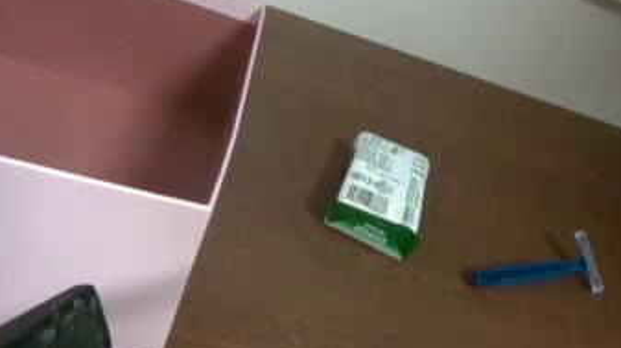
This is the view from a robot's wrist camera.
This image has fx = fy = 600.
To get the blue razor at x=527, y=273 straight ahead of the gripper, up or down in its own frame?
Go down.
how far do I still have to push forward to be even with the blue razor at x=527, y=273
Looks like 9.7 inches.
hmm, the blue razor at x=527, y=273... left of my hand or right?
Hmm, right.
